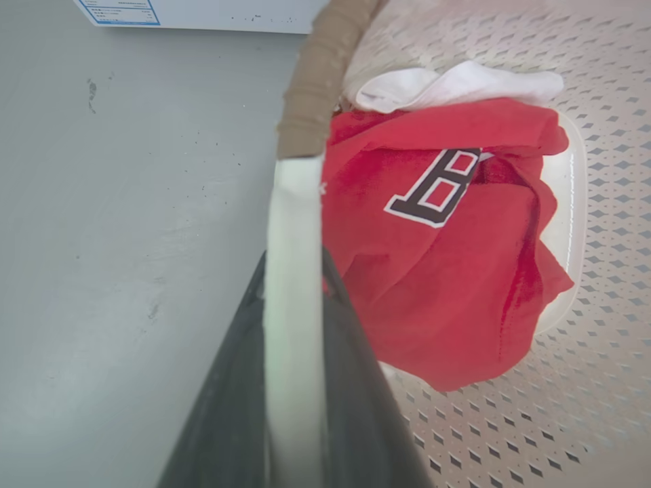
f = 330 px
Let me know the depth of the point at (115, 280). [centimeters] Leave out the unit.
40.5

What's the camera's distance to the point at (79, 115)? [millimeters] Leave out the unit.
387

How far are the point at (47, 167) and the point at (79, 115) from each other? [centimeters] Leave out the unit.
7.7

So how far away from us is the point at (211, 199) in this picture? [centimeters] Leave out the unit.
43.1

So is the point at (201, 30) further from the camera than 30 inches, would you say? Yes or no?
No.

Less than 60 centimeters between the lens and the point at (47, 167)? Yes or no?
Yes.

